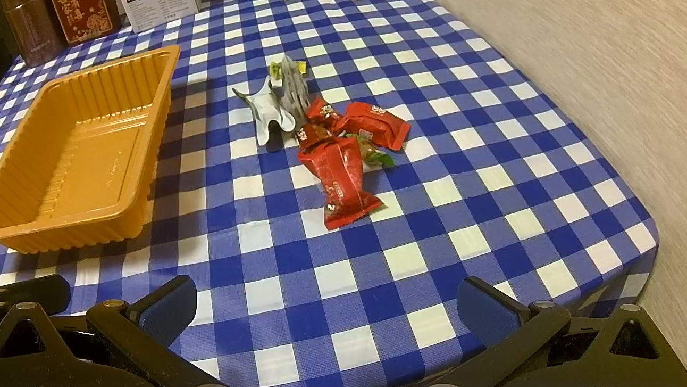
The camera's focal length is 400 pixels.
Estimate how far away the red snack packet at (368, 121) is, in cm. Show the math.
Physical size ≈ 6.4 cm
Edge pixels: (345, 112), (405, 137)
Size in the image = √((405 − 345)² + (137 − 112)²) = 65 px
Distance = focal length × physical size / size in the image = 400 × 6.4 / 65 = 39.4 cm
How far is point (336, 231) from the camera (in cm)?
32.3
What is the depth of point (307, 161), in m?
0.330
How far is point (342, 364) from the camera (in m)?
0.248
